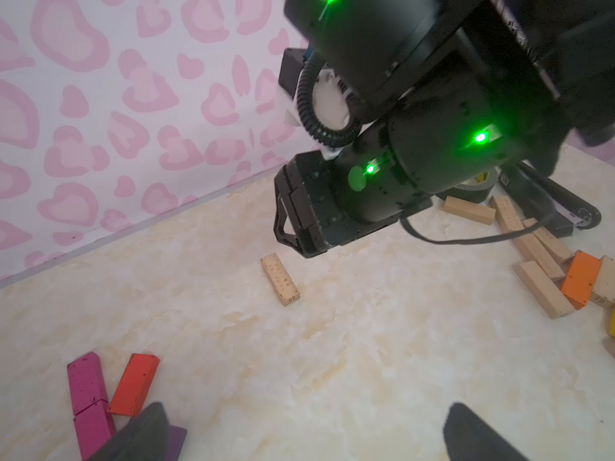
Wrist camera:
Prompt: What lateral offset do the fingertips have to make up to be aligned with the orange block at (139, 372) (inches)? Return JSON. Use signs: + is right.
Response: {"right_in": -7}

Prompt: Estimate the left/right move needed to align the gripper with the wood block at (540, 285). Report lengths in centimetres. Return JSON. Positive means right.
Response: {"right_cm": 31}

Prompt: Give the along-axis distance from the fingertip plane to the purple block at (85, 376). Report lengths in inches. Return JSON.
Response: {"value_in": 7}

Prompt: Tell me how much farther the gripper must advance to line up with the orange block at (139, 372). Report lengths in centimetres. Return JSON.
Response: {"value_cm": 17}

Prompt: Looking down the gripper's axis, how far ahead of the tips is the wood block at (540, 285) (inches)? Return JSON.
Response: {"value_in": 10}

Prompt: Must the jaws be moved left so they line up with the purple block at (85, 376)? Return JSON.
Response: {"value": true}

